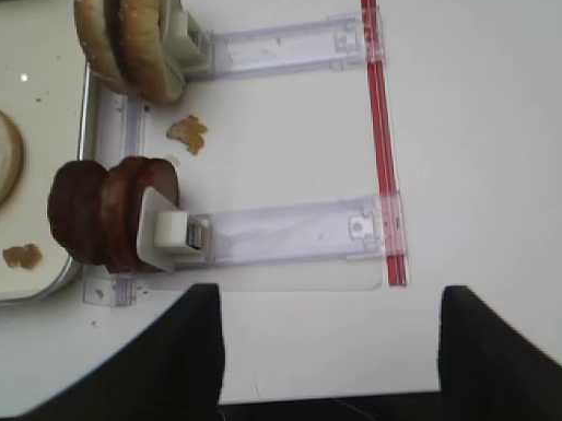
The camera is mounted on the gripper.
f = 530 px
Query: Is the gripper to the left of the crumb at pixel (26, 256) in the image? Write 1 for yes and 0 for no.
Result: 0
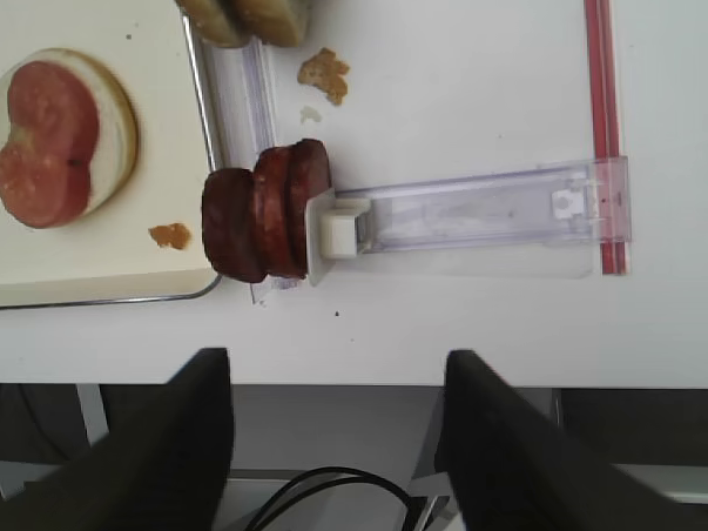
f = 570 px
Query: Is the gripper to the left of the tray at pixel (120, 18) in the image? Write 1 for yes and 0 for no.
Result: 0
